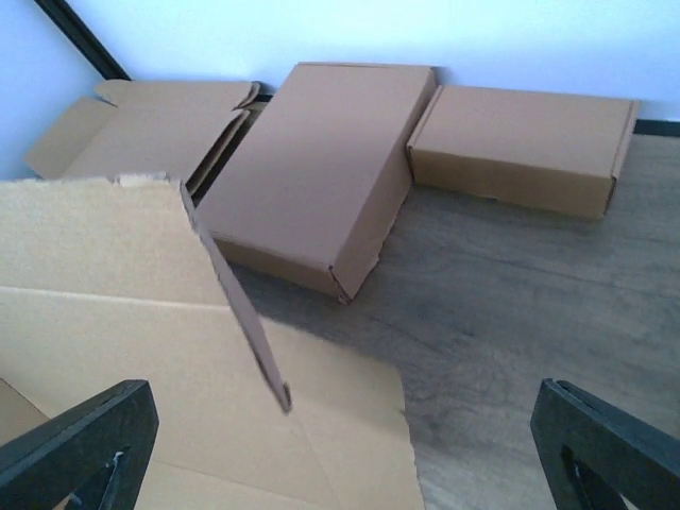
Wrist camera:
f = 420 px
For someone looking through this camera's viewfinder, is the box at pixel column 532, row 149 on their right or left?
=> Right.
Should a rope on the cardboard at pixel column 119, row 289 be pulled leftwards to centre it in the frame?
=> No.
